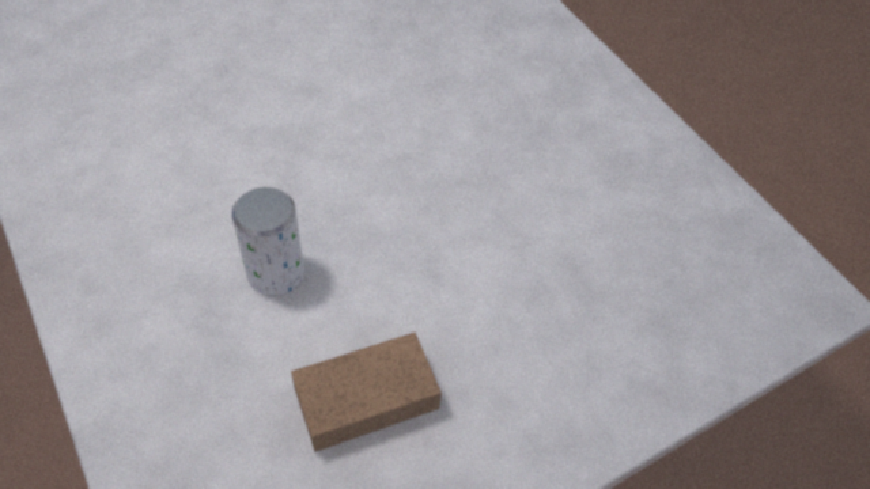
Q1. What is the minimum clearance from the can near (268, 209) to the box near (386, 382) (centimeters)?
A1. ~11.5 cm

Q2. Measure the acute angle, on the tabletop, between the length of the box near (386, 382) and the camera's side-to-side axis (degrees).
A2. ~22 deg

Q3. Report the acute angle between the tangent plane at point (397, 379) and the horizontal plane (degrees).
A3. ~0 deg

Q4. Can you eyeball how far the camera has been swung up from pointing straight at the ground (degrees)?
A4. ~36 deg

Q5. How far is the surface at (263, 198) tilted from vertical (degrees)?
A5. ~90 deg

